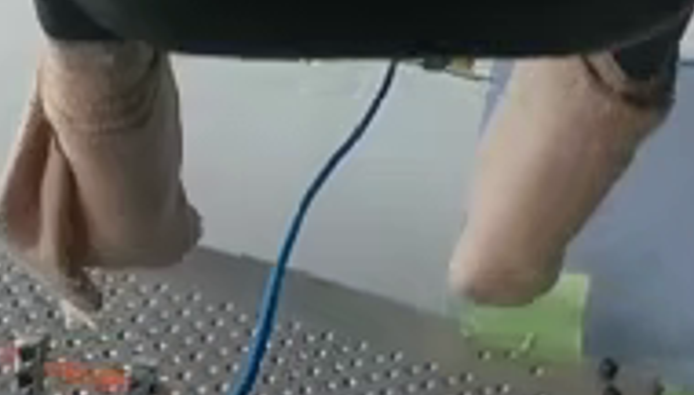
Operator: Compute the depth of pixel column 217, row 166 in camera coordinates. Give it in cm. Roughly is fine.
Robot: About 116 cm.
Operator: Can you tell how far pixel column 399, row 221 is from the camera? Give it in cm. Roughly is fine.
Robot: About 114 cm.
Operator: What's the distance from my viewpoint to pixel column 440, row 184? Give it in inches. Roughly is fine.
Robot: About 44 in.
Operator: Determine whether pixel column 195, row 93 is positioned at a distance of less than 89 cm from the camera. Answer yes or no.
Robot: No.
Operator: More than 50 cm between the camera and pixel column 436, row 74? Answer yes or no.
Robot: Yes.
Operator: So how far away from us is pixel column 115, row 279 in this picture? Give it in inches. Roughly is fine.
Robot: About 25 in.
